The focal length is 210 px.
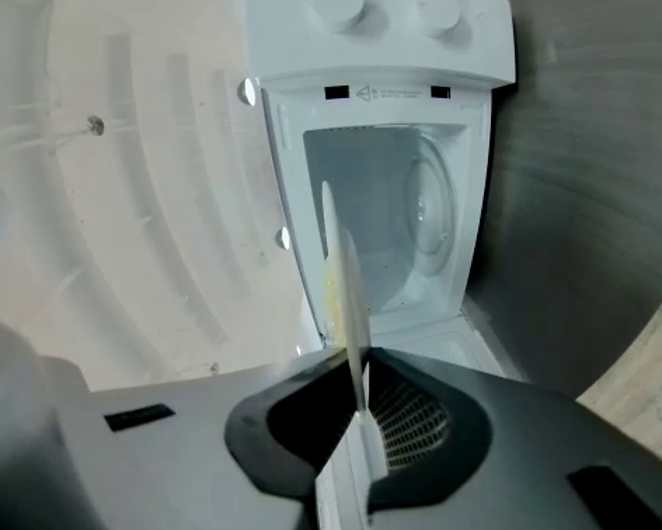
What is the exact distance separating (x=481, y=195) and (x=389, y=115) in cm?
15.4

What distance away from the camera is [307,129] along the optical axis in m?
0.179

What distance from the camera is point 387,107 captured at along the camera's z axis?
16.7 cm

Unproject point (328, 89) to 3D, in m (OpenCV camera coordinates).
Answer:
(-0.007, -0.158, 0.158)

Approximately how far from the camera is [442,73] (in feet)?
0.429

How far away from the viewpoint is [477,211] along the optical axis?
22.8cm

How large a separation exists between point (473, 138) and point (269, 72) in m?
0.217

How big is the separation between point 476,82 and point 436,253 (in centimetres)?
24.8

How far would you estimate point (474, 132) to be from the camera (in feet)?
0.578

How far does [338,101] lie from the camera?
0.164m

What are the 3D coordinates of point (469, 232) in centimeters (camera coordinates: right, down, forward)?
(18.5, -4.3, 24.6)

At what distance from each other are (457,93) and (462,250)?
201mm

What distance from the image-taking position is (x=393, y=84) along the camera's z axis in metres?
0.155

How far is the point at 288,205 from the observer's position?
8.58 inches

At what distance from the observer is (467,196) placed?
22.0 centimetres

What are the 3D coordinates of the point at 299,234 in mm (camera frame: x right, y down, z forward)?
(-35, -33, 235)
